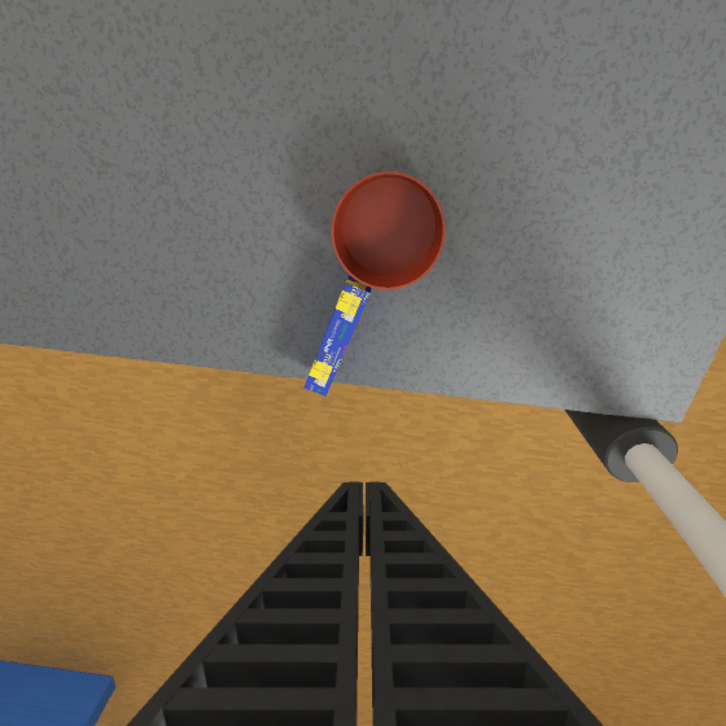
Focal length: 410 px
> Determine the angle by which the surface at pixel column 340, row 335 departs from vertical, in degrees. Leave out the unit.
90
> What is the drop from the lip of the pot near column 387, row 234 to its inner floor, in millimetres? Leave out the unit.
48
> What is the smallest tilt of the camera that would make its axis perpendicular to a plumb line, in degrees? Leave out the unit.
65
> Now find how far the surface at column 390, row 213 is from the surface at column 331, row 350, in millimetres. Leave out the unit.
166
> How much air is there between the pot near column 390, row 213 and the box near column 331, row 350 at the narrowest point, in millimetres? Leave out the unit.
5
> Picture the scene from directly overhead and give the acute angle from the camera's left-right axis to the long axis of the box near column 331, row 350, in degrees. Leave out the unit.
68
